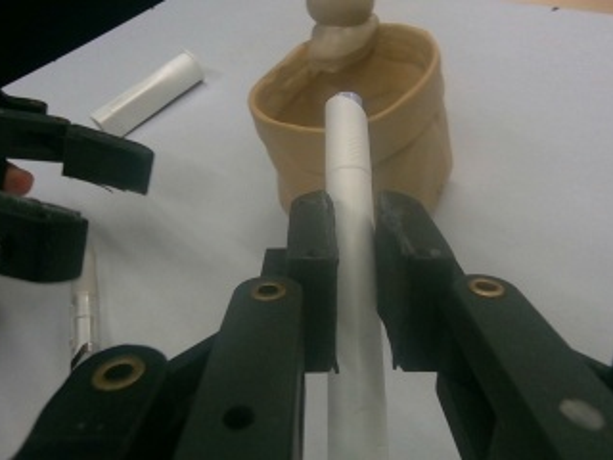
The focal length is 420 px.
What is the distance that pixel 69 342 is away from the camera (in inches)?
7.88

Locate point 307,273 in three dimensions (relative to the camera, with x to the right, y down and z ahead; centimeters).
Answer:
(0.0, 0.8, 7.5)

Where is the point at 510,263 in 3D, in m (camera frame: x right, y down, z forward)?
(0.088, 0.014, 0.175)

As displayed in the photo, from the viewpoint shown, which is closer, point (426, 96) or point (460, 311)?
point (460, 311)

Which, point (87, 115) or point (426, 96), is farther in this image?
point (87, 115)

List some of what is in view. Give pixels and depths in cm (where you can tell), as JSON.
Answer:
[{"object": "pen", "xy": [353, 173], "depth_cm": 9.7}, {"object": "small tan fabric cup", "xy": [368, 125]}]

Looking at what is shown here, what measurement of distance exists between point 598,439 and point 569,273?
0.147m

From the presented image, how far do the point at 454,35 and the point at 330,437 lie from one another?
312mm

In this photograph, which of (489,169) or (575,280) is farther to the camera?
(489,169)

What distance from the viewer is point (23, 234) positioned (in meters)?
0.115

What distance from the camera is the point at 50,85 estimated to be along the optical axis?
1.309ft

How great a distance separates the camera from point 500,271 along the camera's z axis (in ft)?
0.570

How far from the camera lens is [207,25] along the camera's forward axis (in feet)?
1.367

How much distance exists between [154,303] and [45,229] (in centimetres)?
10.1

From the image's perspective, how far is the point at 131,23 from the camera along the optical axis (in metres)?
0.466

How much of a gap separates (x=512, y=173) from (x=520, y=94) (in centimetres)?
6.9

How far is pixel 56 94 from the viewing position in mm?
384

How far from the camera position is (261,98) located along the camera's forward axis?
0.541ft
